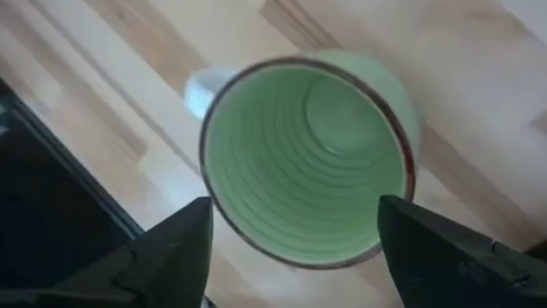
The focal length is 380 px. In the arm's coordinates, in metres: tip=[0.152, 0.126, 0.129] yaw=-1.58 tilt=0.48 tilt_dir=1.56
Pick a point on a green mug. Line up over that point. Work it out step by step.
Green mug: pixel (347, 148)
Going straight down, the gripper lands at: (374, 114)
Error right in the picture ≈ -0.012 m
Error up in the picture ≈ -0.020 m
Picture right, in the arm's axes = (cos(yaw), sin(yaw)) = (cos(-1.58), sin(-1.58)) = (-0.009, -1.000)
Picture up, in the arm's axes = (-sin(yaw), cos(yaw)) = (1.000, -0.009)
Move = error right · picture right + error up · picture up = -0.012 · (-0.009, -1.000) + (-0.020) · (1.000, -0.009) = (-0.020, 0.012) m
Target = tip + move = (0.152, 0.126) + (-0.020, 0.012) = (0.132, 0.138) m
Length of the move = √((-0.020)² + 0.012²) = 0.023 m
Already lined up (within 0.02 m)? 0.023 ≥ 0.02, so no
